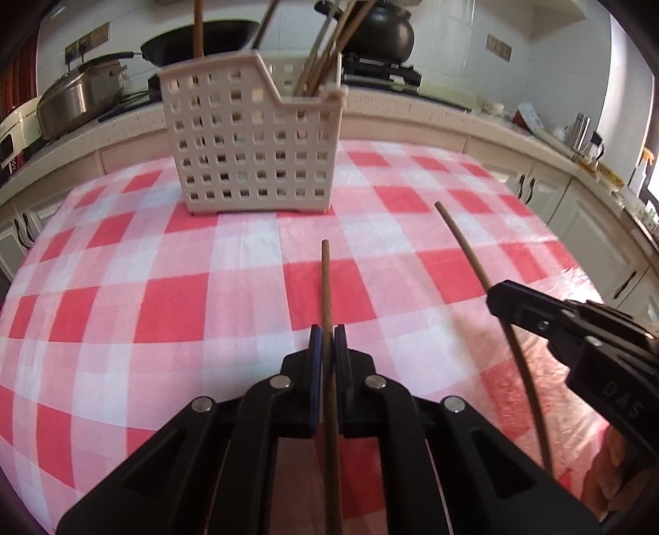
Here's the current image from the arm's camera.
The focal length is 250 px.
How far away from the viewer does the spot at pixel x=211, y=128 sit?
Options: 11 cm | 24 cm | 16 cm
16 cm
Which is the closer of the two, the spot at pixel x=131, y=220 or the spot at pixel x=141, y=420?
Options: the spot at pixel x=131, y=220 | the spot at pixel x=141, y=420
the spot at pixel x=141, y=420
Can you estimate how far the spot at pixel x=141, y=420 is from the spot at pixel x=341, y=159?
Options: 102 cm | 36 cm | 61 cm | 171 cm
36 cm
Please identify which of the spot at pixel x=274, y=289 and the spot at pixel x=438, y=266 is nearest the camera.
Options: the spot at pixel x=274, y=289 | the spot at pixel x=438, y=266
the spot at pixel x=274, y=289
